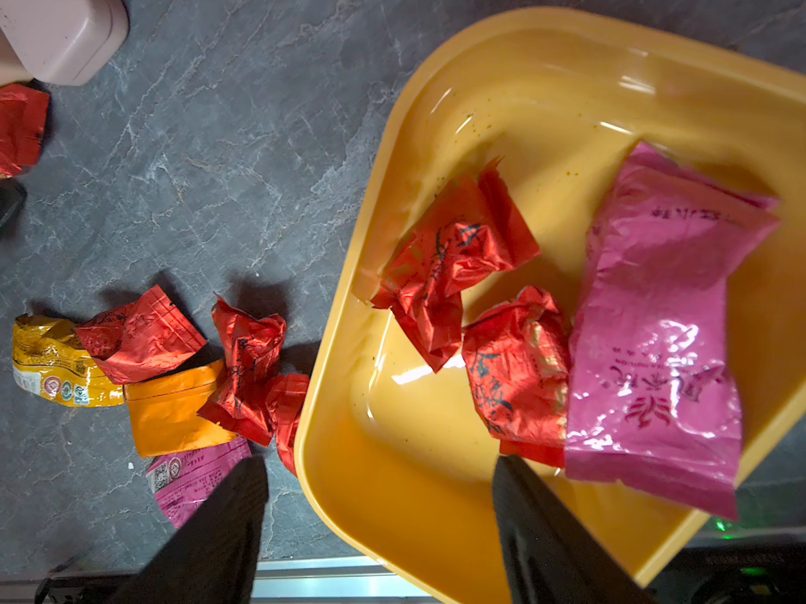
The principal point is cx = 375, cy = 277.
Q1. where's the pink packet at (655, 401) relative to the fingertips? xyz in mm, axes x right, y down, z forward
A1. (106, -5, 44)

